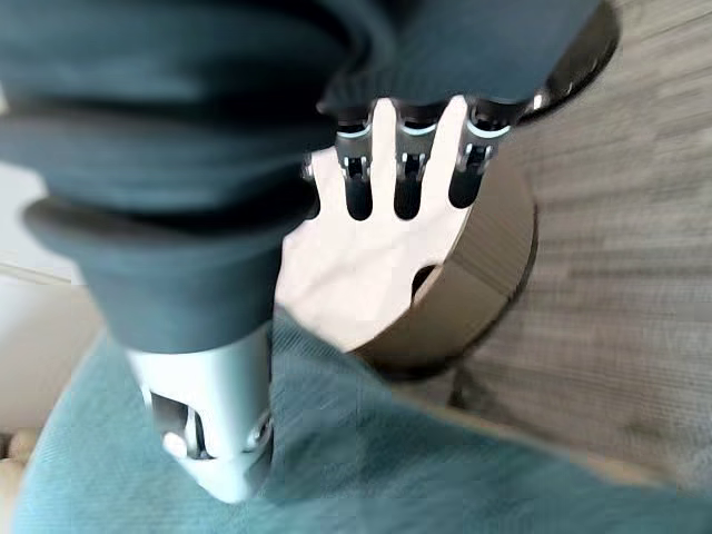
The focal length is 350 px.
From where the picture was taken, the surface at [91, 62] is about 3.6 cm away.
The surface at [197, 352] and the surface at [315, 292] are 55.5 cm apart.
The depth at the surface at [203, 466] is 9.1 cm.
Taking depth into account, the surface at [672, 389] and the surface at [203, 466] are 60.2 cm apart.
Measured from the camera, the surface at [315, 292] is 62.3 cm away.
